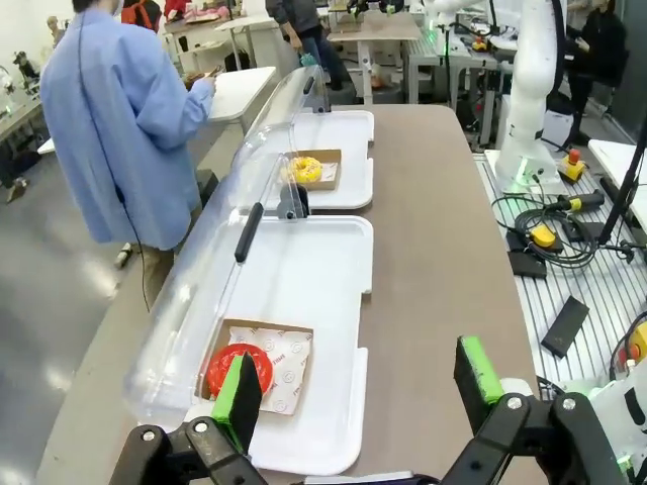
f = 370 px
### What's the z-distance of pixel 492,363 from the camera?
~467 mm.

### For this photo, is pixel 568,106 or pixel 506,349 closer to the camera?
Pixel 506,349.

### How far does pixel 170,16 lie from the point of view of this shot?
~3714 mm.

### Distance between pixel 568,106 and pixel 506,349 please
~2293 mm.

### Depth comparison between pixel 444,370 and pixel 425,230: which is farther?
Pixel 425,230.

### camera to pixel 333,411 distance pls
~441 mm.

